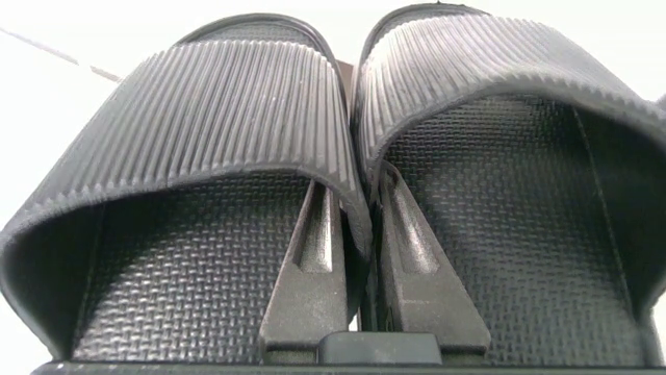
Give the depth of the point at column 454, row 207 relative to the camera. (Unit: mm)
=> Roughly 161 mm.
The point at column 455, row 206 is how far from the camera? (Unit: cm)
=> 16.1 cm from the camera.
